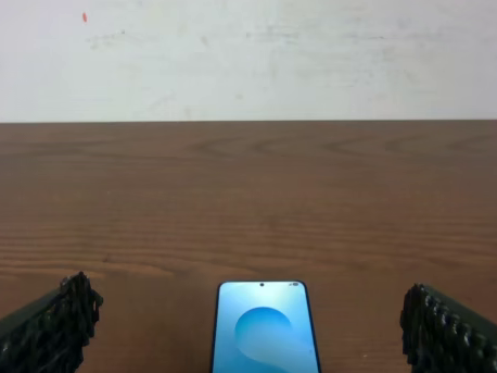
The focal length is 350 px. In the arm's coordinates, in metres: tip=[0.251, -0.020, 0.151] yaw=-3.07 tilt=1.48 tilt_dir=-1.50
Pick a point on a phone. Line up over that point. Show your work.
Phone: at (266, 330)
Going straight down, the gripper lands: below the picture
Offset right in the picture ≈ 0.015 m
Offset up in the picture ≈ 0.101 m
Picture right, in the arm's axes = (cos(yaw), sin(yaw)) = (cos(-3.07), sin(-3.07)) = (-0.997, -0.072)
Picture up, in the arm's axes = (-sin(yaw), cos(yaw)) = (0.072, -0.997)
Move = offset right × picture right + offset up × picture up = 0.015 × (-0.997, -0.072) + 0.101 × (0.072, -0.997) = (-0.008, -0.102) m
New position = tip + move = (0.251, -0.020) + (-0.008, -0.102) = (0.243, -0.122) m
Distance to move = √((-0.008)² + (-0.102)²) = 0.102 m
Lined up to begin with (within 0.02 m)? 0.102 ≥ 0.02, so no
